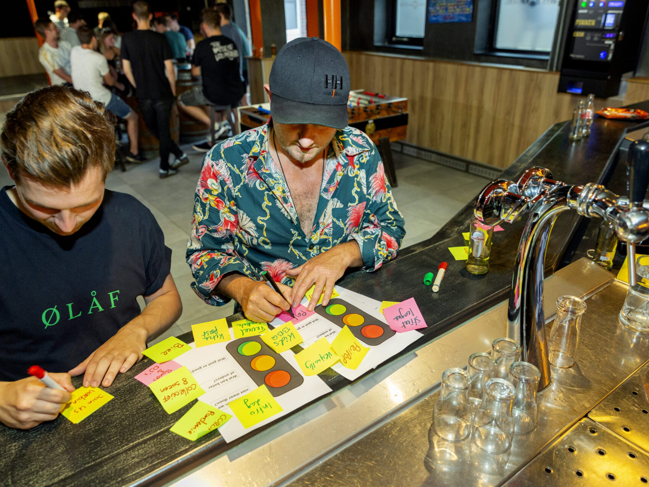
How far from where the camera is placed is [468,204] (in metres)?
1.86

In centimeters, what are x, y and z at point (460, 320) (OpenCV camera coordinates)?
(36, 20, 116)

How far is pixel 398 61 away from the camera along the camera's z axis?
579 cm

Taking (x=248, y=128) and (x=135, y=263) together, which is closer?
(x=135, y=263)

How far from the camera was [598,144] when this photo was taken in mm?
2422

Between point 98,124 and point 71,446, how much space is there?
2.32 ft

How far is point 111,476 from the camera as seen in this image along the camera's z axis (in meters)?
0.77

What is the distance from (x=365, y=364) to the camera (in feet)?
3.33

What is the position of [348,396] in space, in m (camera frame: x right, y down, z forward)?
(0.05, 0.33, 0.95)

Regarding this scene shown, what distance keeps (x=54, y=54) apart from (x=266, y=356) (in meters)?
6.36

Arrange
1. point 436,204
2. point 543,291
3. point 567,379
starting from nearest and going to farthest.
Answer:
point 567,379 < point 543,291 < point 436,204

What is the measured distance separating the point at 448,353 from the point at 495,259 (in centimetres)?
50

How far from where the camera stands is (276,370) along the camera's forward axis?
999 millimetres

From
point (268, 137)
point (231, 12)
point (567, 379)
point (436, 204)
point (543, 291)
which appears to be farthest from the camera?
point (231, 12)

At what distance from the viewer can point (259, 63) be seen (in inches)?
257

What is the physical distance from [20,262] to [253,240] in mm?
656

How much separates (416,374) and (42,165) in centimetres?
93

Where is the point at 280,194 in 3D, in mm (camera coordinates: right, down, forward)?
(-145, -160, 1478)

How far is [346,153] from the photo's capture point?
1554 mm

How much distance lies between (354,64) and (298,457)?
6470 millimetres

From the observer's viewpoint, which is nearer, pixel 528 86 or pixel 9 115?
pixel 9 115

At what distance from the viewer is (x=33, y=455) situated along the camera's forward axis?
810 millimetres

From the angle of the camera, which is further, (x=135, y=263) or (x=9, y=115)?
(x=135, y=263)
